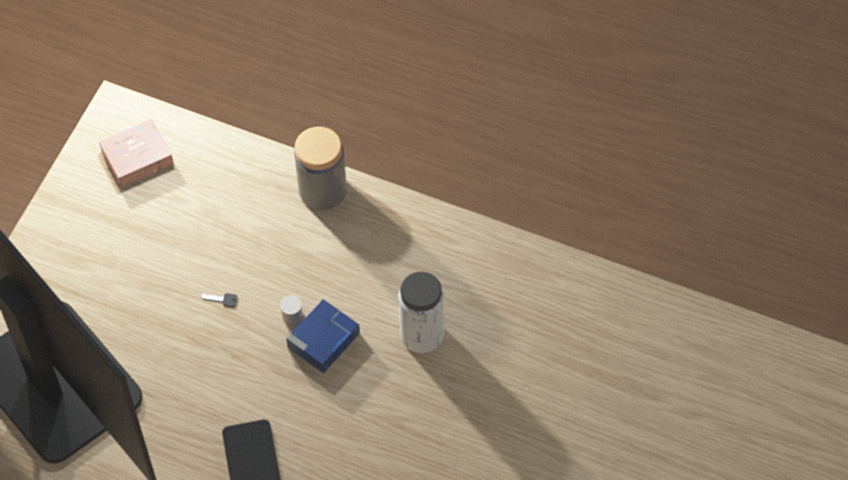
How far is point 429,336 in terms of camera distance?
2.929 m

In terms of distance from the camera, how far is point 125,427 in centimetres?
267.6

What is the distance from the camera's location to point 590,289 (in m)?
3.025

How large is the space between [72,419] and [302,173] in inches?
19.09

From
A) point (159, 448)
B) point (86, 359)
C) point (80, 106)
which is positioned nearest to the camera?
point (86, 359)

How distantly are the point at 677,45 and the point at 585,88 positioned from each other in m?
0.216

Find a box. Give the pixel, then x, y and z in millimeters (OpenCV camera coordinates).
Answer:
(136, 152), at (-434, -132, 3122)

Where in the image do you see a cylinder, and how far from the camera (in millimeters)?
[291,309], 2979 millimeters

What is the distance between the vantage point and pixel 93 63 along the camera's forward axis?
13.676ft

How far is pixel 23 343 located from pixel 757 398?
1.027m

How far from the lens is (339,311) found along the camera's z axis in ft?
9.769

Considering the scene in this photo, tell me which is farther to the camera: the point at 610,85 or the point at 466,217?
the point at 610,85

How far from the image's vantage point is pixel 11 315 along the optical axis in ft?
8.932

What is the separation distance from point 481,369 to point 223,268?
41.4 cm

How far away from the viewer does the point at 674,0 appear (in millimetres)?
4231

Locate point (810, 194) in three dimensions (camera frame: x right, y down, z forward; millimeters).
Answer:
(747, -88, 3992)

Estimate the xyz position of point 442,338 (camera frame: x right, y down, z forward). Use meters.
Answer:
(0.027, 0.142, 2.975)

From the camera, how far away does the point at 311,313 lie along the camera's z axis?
9.766ft

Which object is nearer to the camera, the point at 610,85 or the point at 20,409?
the point at 20,409
